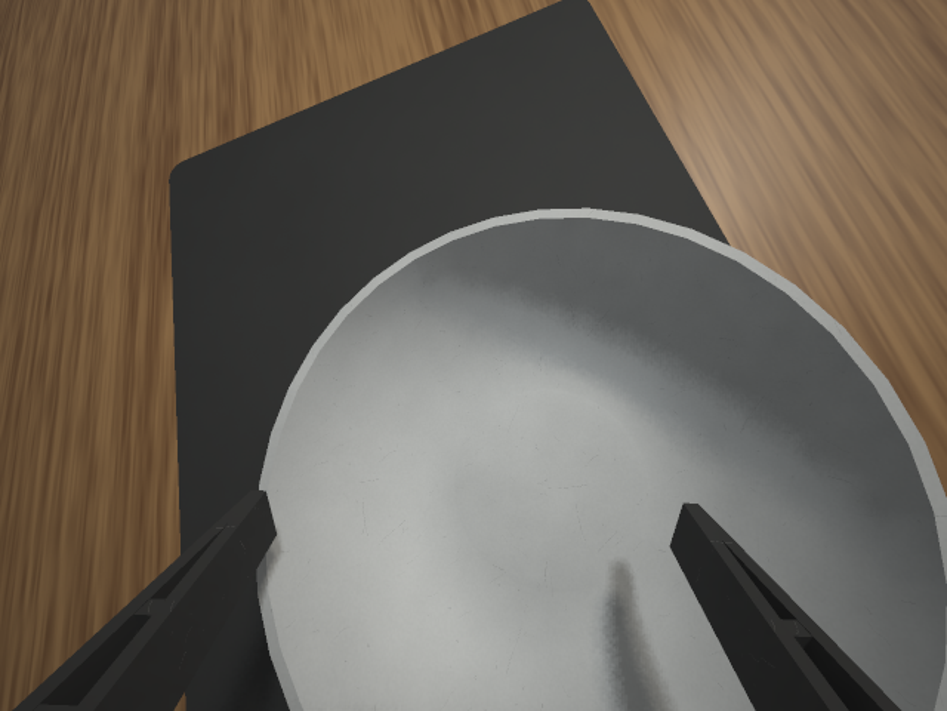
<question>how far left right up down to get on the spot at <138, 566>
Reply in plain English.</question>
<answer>13.2 centimetres to the left and 6.1 centimetres down to line up with the spot at <138, 566>.</answer>
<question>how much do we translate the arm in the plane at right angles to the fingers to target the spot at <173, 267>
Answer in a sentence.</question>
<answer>Go 14.9 centimetres to the left and 4.1 centimetres up.</answer>
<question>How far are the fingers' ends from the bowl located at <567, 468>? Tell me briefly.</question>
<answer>About 4.4 centimetres.</answer>
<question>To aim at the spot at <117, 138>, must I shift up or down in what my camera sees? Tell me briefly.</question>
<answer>Up, in the image.</answer>
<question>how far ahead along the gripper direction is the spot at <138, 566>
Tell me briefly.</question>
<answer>Still 3.2 centimetres.</answer>
